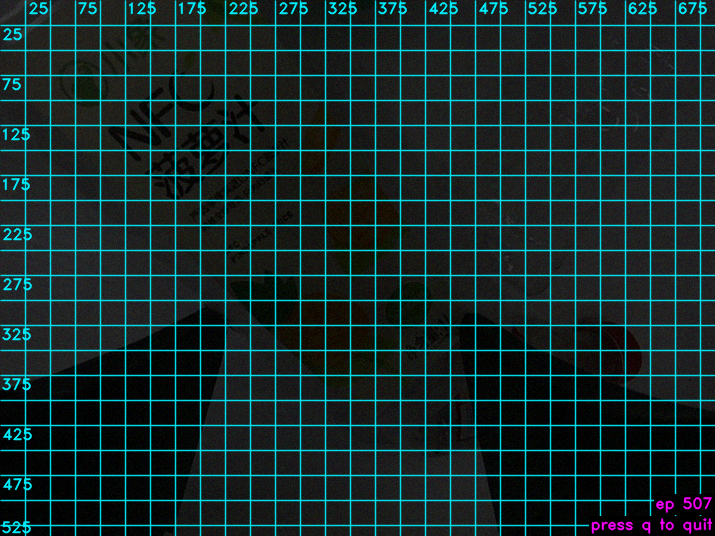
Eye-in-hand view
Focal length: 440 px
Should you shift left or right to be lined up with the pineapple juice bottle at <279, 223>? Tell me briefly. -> With the gripper as reference, the pineapple juice bottle at <279, 223> sits to the left.
